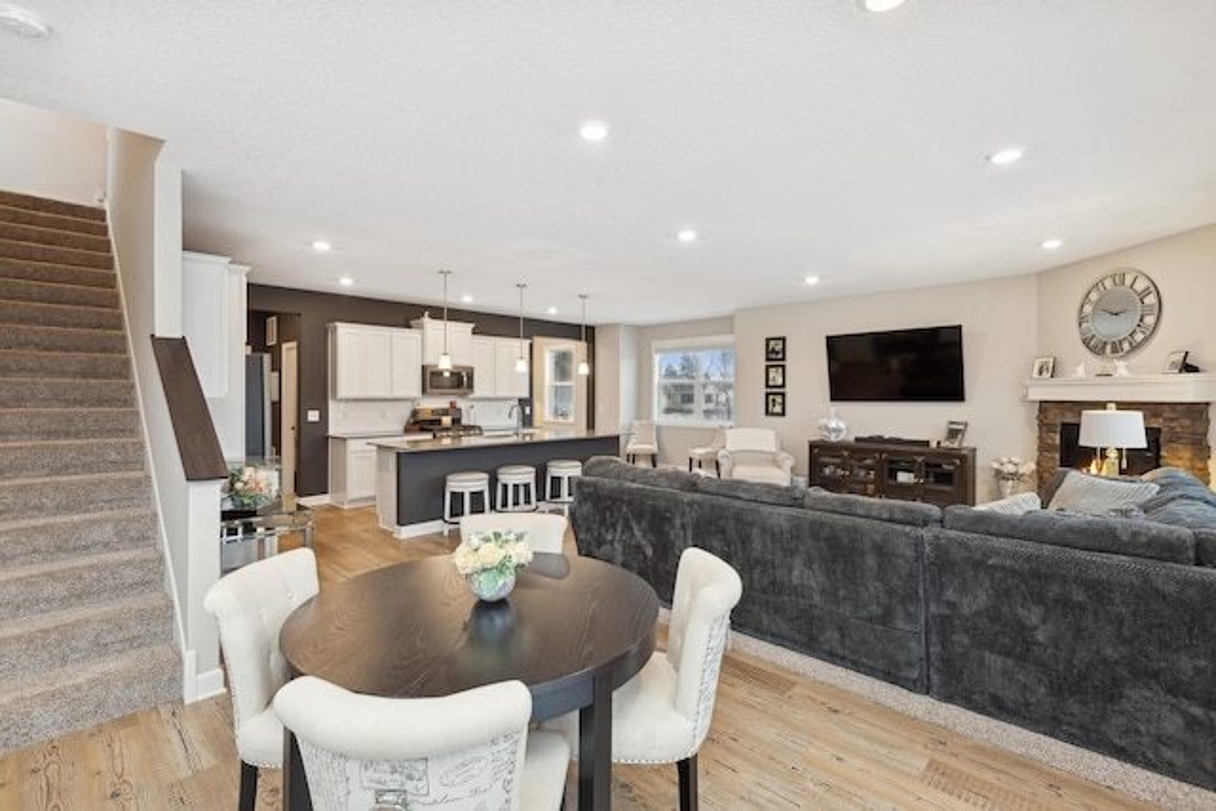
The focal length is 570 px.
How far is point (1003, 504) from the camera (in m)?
2.93
